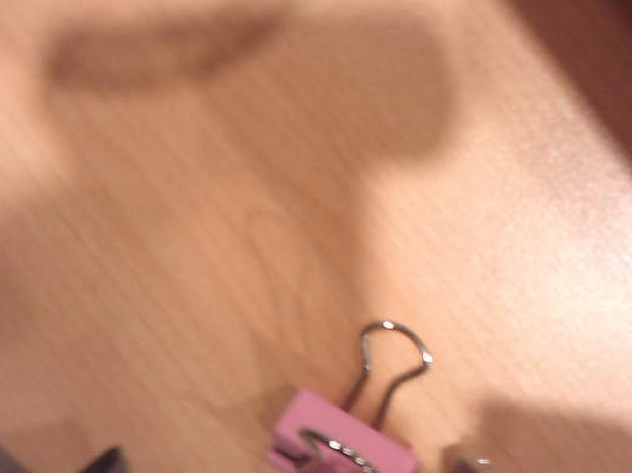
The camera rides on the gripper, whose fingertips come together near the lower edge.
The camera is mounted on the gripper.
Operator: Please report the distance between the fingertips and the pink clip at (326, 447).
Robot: 0.9 centimetres
